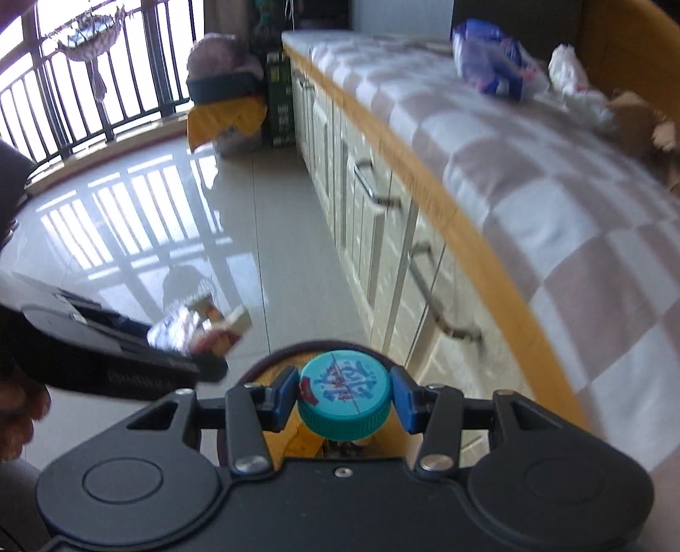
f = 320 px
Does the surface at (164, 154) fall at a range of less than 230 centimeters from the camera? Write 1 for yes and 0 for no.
1
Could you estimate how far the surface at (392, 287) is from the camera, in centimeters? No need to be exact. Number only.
41
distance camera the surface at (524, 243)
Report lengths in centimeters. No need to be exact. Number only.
11
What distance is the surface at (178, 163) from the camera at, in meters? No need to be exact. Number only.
1.29
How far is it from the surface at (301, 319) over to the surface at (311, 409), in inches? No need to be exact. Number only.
24
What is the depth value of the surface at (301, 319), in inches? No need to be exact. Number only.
29
